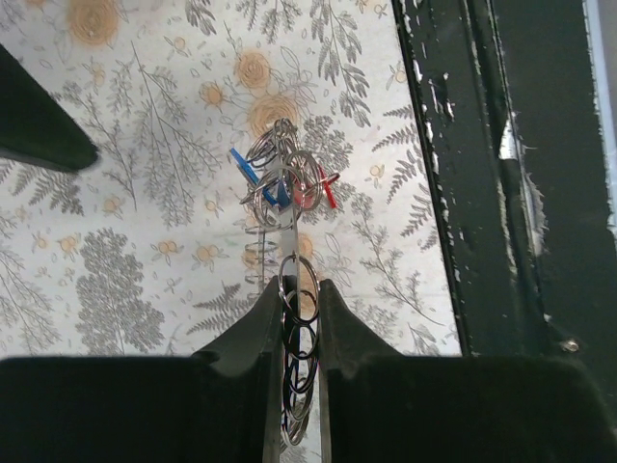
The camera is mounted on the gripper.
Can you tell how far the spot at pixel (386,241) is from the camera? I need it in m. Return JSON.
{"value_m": 0.307}

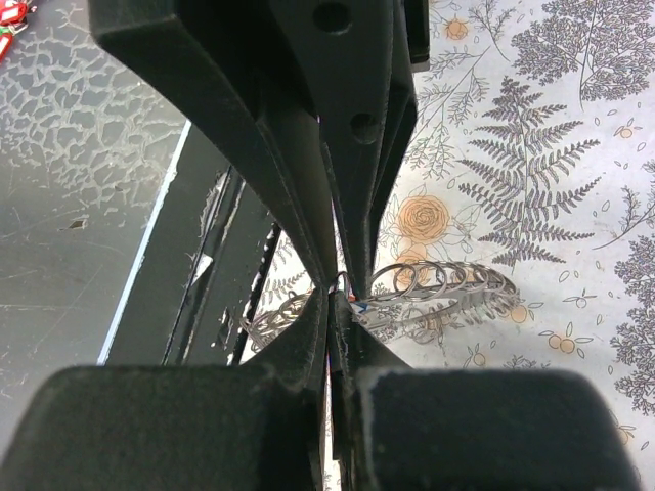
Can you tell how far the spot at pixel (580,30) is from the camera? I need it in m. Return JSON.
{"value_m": 0.319}

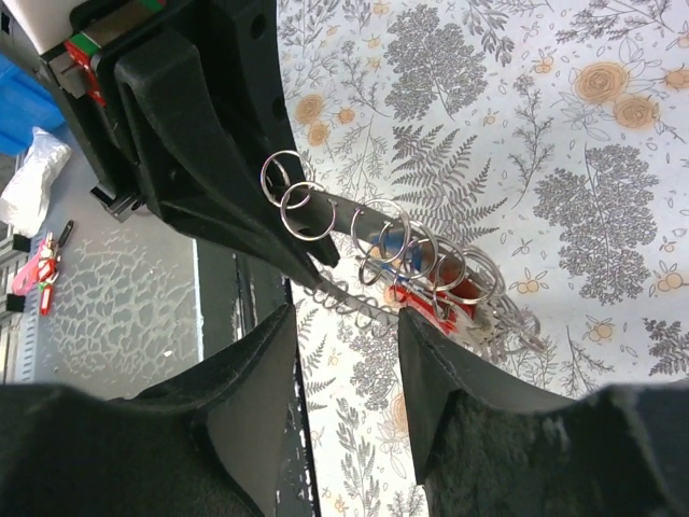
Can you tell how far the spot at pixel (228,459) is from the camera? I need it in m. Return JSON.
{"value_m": 0.064}

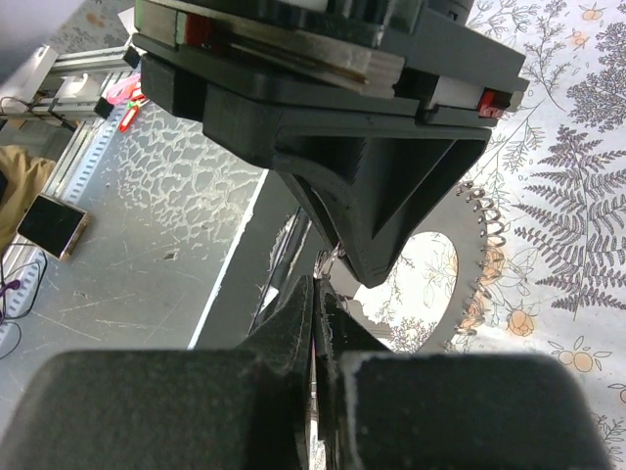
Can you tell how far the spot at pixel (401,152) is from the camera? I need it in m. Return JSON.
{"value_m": 0.128}

